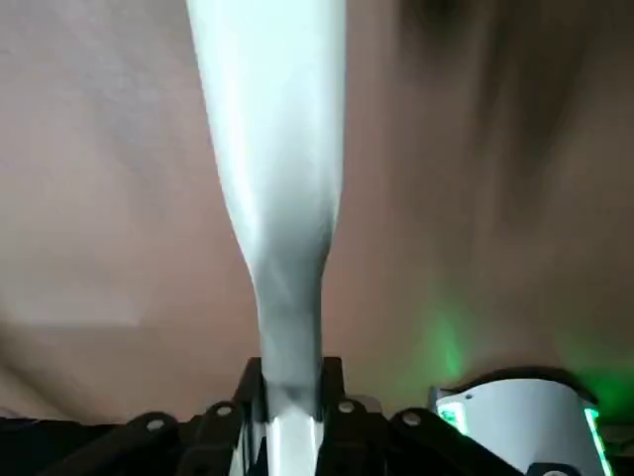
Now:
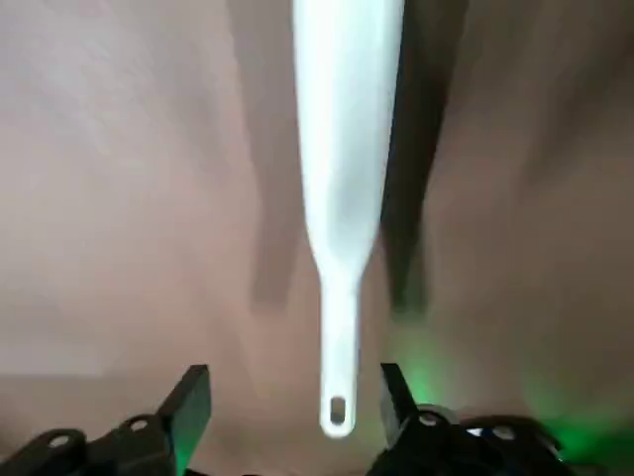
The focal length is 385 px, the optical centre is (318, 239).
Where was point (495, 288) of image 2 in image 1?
[524, 218]
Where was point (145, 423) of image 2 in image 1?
on the gripper
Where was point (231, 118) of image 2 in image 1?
hidden
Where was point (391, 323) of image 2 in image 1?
[412, 263]
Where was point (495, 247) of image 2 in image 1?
[524, 168]
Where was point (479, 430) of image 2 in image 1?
[504, 382]
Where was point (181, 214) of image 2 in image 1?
[189, 145]
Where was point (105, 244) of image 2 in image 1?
[116, 184]
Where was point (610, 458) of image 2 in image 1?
out of view
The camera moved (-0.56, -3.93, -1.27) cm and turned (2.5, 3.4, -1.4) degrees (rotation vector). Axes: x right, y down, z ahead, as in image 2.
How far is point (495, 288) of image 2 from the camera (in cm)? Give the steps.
Match in image 1: (524, 218)
Lens distortion: small
Without the rotation = (524, 218) rotated by (-2.5, -3.4, 1.4) degrees = (496, 240)
Shift in y = 240 - 288 = -48 px
Pixels from centre = 240 - 239 = 1 px
Depth = (focal length × move down - pixels from centre × move ahead) / shift = (385 × (-3.93) - 1 × (-1.27)) / (-48) = (-1513.05 - (-1.27)) / (-48) = -1511.78 / (-48) = 31.5 cm
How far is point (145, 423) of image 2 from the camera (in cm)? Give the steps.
Match in image 1: it moves with the camera, so can't triangulate
Depth by eye ≈ 10.3 cm
